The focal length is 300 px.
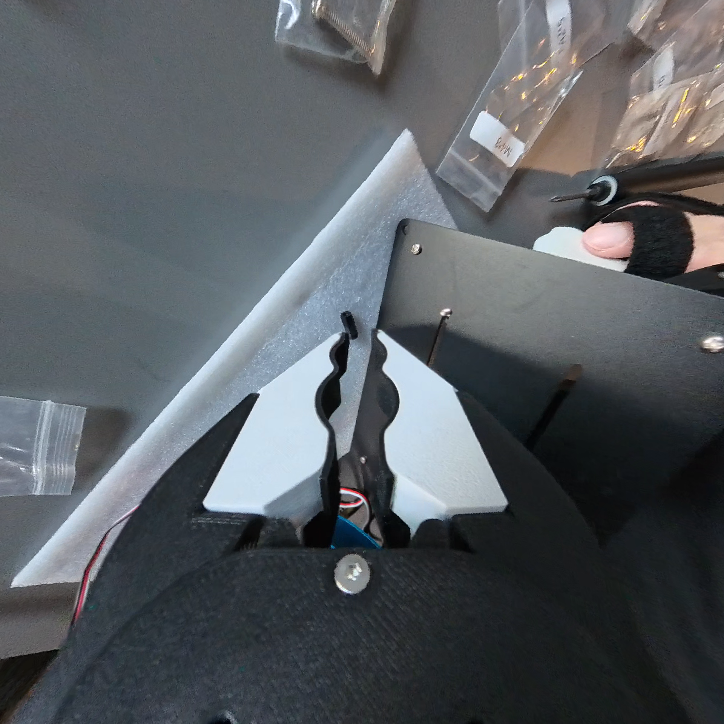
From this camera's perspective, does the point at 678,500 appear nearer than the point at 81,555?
No

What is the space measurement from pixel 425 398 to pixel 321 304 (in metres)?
0.081

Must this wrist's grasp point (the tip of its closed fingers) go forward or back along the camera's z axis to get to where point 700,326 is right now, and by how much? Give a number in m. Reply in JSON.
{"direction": "back", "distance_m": 0.066}

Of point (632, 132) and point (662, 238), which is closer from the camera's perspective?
point (662, 238)

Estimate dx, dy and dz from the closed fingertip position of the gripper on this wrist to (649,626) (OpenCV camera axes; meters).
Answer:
(0.285, 0.276, 0.148)

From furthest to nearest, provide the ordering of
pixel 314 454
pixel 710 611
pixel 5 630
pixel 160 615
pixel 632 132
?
pixel 710 611 > pixel 5 630 > pixel 632 132 > pixel 314 454 > pixel 160 615

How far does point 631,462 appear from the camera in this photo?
105mm

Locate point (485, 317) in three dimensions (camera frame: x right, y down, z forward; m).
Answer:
(0.052, -0.019, 0.128)

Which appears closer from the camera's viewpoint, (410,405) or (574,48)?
(410,405)

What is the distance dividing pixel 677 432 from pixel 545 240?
0.099 m

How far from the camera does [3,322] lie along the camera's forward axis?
0.351ft

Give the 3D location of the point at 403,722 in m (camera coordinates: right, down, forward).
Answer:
(0.005, 0.044, 0.037)

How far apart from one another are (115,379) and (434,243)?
154 millimetres

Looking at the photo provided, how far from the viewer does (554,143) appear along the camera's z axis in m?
0.156

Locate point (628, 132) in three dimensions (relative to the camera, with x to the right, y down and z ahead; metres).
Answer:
(0.149, -0.128, 0.170)

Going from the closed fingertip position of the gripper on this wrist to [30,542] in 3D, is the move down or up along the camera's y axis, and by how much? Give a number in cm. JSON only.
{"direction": "down", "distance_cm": 11.2}

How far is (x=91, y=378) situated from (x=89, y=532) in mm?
108

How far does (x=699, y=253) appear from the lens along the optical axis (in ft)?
0.377

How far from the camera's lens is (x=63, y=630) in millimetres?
219

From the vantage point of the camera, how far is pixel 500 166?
0.147 meters

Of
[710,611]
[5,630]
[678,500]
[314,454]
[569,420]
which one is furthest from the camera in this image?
[678,500]

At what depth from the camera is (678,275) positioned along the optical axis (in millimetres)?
115

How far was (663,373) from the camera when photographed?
0.309 feet

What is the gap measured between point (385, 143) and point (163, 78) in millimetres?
77

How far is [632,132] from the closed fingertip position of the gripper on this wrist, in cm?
19.2

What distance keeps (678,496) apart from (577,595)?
372 millimetres

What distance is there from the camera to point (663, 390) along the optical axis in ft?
0.312
